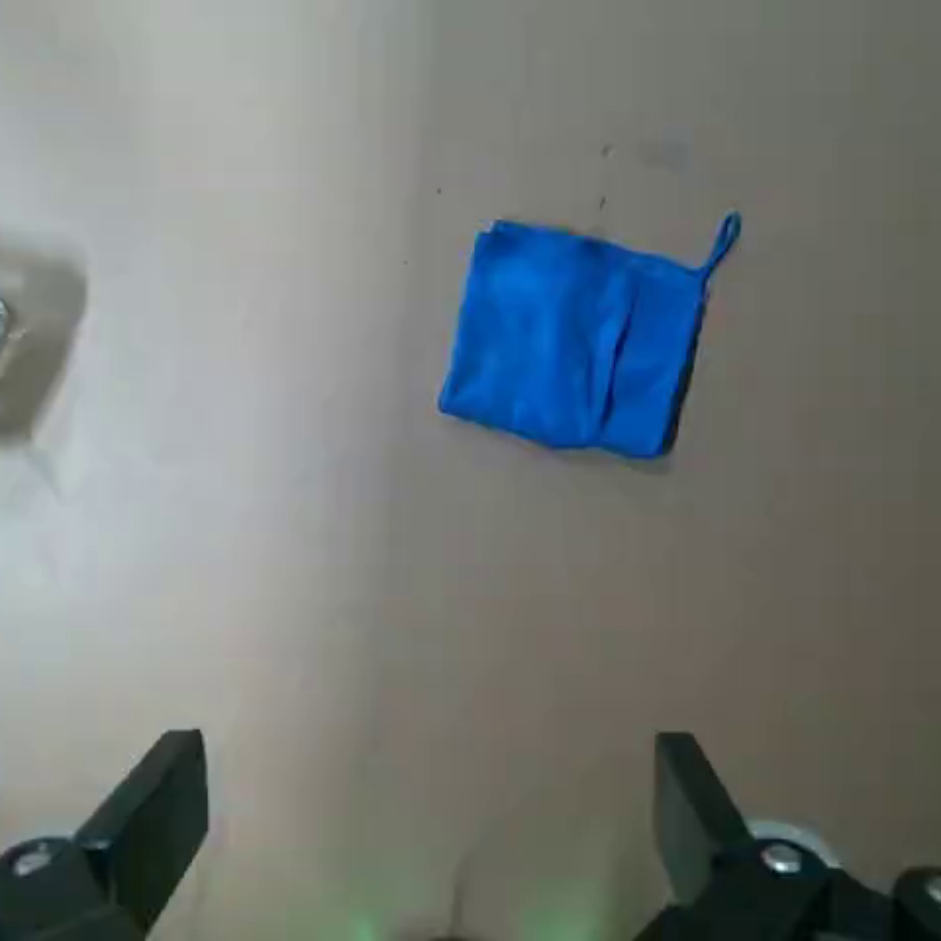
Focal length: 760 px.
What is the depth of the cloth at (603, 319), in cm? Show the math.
Physical size ≈ 16.9 cm
Endpoints: (466, 288), (694, 341)
Size in the image = √((694 - 466)² + (341 - 288)²) = 234 px
Distance from the camera = focal length × physical size / size in the image = 760 × 16.9 / 234 = 54.9 cm
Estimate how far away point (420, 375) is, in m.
0.571
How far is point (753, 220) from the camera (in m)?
0.539
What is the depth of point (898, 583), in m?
0.581
